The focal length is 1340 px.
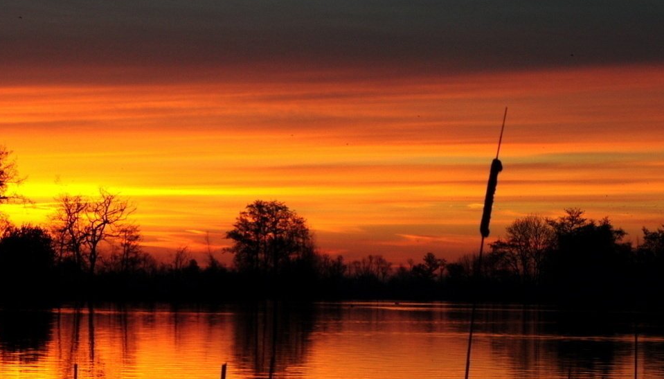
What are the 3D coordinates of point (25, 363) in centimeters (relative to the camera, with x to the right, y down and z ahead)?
(-866, 493, 3751)

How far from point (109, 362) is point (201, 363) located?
268cm

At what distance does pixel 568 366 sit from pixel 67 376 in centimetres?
1555

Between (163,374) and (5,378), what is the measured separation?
170 inches

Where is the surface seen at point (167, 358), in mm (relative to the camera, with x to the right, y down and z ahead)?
(-5061, 5199, 41166)

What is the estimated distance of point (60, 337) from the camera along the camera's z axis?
52641 millimetres

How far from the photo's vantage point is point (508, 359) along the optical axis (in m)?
43.8

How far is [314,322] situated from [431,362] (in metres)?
32.7

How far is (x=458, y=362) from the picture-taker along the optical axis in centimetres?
4148

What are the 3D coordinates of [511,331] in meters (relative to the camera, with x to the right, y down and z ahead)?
(8.29, 6.59, 63.85)

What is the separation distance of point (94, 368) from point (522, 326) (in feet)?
123

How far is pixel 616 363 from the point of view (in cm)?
4294

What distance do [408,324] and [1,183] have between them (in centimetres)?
2286

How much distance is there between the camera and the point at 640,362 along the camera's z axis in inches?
1749

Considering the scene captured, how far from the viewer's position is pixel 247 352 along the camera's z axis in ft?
148

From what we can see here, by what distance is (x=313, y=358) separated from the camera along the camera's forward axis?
139ft

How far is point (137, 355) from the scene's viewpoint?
140 ft

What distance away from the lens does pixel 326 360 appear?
41.5 m
